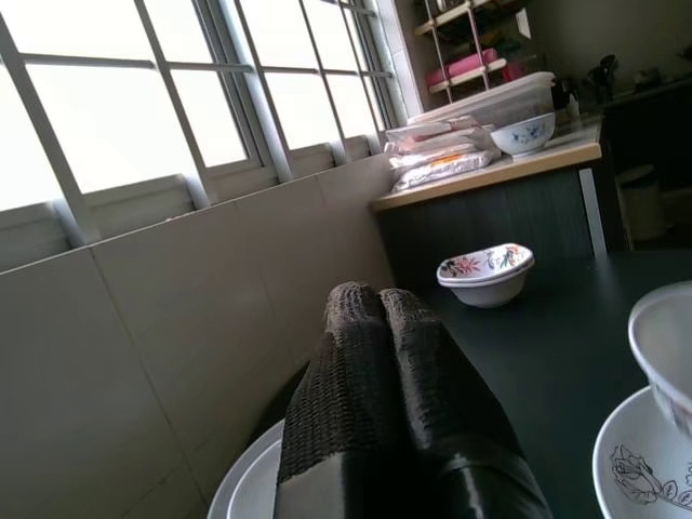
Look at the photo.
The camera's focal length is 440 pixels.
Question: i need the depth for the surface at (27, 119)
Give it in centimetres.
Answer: The surface at (27, 119) sits about 43.5cm away.

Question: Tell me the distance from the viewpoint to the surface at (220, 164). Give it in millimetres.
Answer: Somewhere near 698mm.

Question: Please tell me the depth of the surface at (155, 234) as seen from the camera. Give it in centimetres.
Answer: Roughly 46.2cm.

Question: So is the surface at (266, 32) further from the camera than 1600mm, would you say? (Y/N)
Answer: N

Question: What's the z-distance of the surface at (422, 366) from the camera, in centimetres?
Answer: About 6.6cm from the camera.

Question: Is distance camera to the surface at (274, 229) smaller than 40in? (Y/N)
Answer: Y

